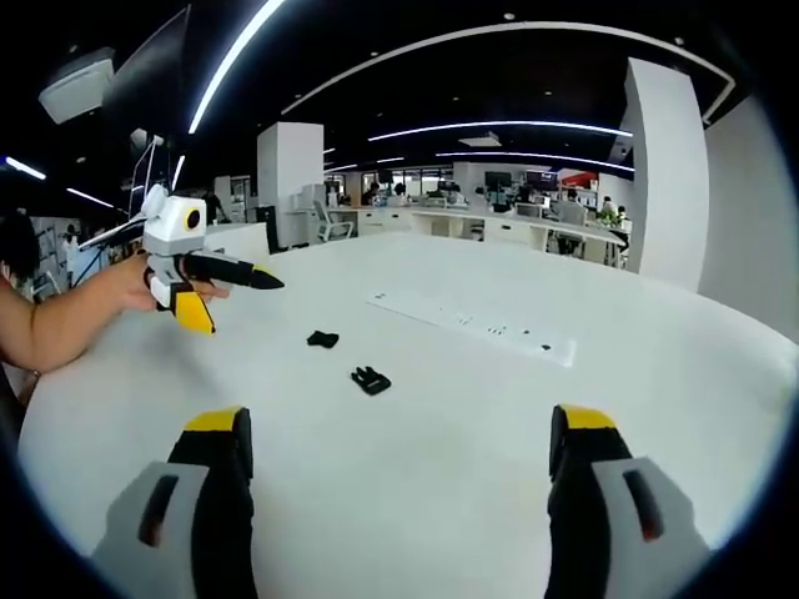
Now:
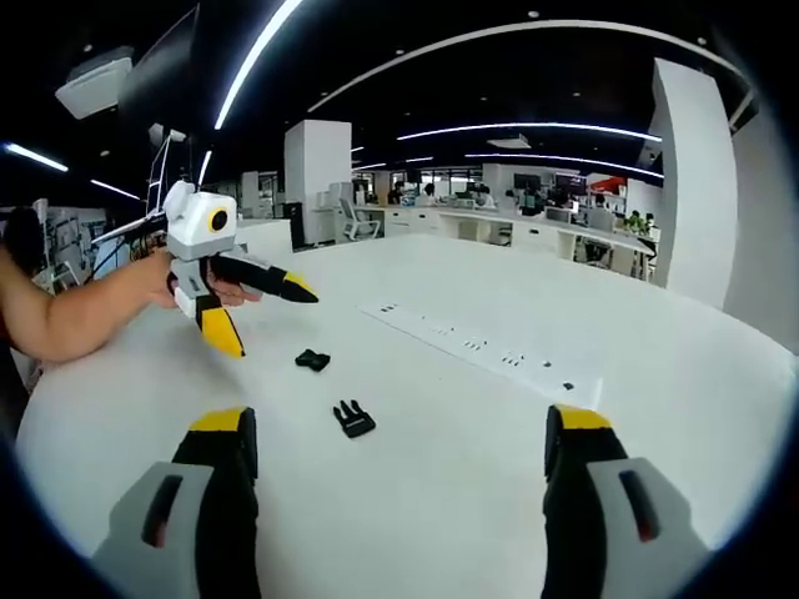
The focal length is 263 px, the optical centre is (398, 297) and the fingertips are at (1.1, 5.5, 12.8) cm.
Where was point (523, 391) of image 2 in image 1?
[509, 352]
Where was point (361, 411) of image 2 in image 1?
[376, 374]
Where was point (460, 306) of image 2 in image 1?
[445, 291]
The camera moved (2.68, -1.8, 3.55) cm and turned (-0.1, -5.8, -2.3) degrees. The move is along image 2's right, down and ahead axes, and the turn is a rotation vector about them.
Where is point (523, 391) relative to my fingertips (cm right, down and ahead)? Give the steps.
Match in image 1: (509, 352)
Lens distortion: too large to triangulate
Depth by eye ≈ 18.4 cm
Right of the camera ≈ 10.0 cm
Down from the camera ≈ 7.5 cm
Offset = (right, down, depth) - fingertips = (10.0, 7.5, 18.4) - (1.1, 5.5, 12.8) = (8.9, 2.0, 5.6) cm
Would closing now pinch that exact spot? no
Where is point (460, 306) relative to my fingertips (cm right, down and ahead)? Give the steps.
Match in image 1: (445, 291)
Lens distortion: small
Corrected for the turn = (445, 291) rotated by (0.1, 5.8, 2.3) degrees = (473, 293)
Shift in x = 473 - 460 = 13 px
Pixels from centre = 473 - 398 = 75 px
Depth = (focal length × move right - pixels from centre × move ahead) / shift = (263 × 2.68 - 75 × 3.55) / 13 = (704.84 - 266.25) / 13 = 438.59 / 13 = 33.7 cm
Right of the camera = (x - centre x) × depth / focal length = (460 - 398) × 33.7 / 263 = 7.9 cm
Down from the camera = (y - centre y) × depth / focal length = (306 - 297) × 33.7 / 263 = 1.2 cm
Offset = (right, down, depth) - fingertips = (7.9, 1.2, 33.7) - (1.1, 5.5, 12.8) = (6.8, -4.3, 20.9) cm
Would closing now pinch that exact spot? no
